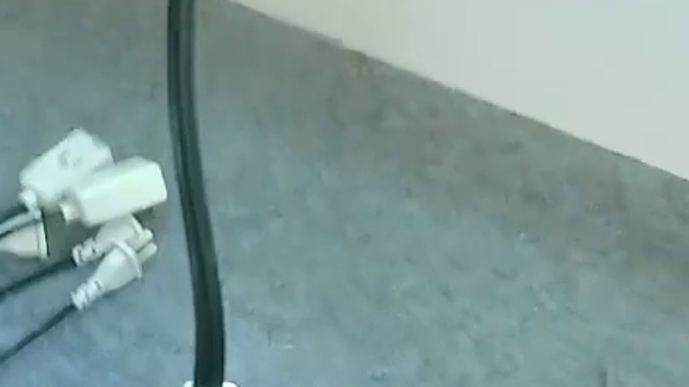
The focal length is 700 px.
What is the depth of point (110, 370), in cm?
33.7
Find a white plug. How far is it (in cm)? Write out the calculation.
Location: (60, 170)
Opposite edges: (20, 198), (100, 141)
Size in the image = sqrt((100 - 20)^2 + (198 - 141)^2) = 98 px
True size ≈ 5.4 cm
Distance = focal length * true size / size in the image = 700 * 5.4 / 98 = 38.6 cm
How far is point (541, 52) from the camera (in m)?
0.435
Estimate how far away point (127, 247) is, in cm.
36.9
